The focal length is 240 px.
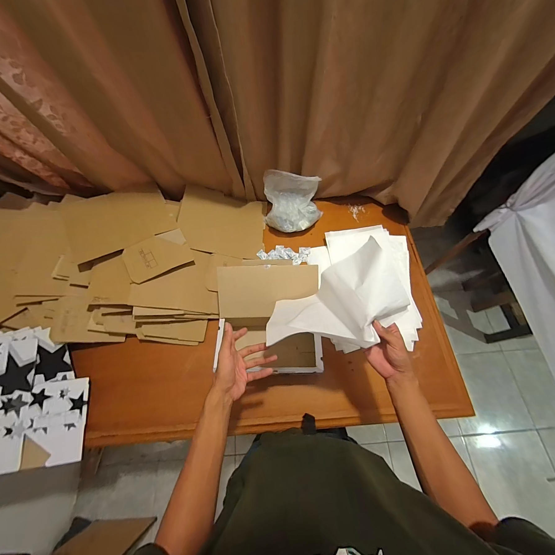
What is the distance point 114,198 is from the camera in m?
0.840

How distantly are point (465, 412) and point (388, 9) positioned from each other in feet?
3.148

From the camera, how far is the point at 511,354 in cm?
146.1

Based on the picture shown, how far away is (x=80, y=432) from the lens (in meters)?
0.655

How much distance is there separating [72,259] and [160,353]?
0.406 meters

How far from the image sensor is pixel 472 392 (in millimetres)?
1395

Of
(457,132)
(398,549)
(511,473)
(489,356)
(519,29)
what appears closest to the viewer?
(398,549)

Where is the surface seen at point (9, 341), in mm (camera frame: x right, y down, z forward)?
(-790, 188, 697)

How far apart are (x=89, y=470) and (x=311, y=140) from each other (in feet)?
6.144

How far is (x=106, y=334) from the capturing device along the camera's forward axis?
2.424 ft

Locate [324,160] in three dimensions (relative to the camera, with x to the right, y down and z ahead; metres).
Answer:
(0.164, -0.405, 0.822)

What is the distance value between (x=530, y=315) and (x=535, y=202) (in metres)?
0.367

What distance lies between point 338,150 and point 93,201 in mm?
844

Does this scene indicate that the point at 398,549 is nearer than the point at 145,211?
Yes

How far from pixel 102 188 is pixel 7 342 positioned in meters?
0.567

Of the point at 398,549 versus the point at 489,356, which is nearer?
the point at 398,549

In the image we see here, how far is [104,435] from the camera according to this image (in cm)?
66.9

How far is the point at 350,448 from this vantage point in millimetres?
393

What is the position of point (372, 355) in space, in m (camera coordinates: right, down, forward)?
(0.198, 0.162, 0.490)

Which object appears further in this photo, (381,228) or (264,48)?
(381,228)

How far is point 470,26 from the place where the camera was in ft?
1.482

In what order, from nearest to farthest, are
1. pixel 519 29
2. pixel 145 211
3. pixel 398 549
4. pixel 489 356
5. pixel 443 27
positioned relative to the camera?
1. pixel 398 549
2. pixel 519 29
3. pixel 443 27
4. pixel 145 211
5. pixel 489 356

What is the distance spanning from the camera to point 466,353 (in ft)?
4.889
